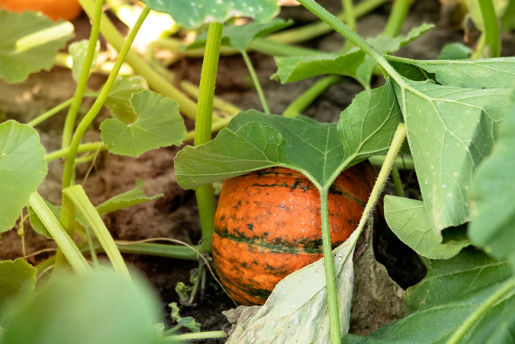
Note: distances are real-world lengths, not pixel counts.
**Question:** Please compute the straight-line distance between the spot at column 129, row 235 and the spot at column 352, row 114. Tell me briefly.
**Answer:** It's about 37.9 centimeters.

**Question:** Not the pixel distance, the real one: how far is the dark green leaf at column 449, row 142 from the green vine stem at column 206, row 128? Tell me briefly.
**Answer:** About 27.5 centimeters apart.

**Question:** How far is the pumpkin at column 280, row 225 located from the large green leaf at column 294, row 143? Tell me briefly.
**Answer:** ~9.2 centimeters

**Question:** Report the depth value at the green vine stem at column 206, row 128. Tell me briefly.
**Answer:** Approximately 73.2 centimeters.

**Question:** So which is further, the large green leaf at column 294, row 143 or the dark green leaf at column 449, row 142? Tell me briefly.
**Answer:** The large green leaf, it's more distant.

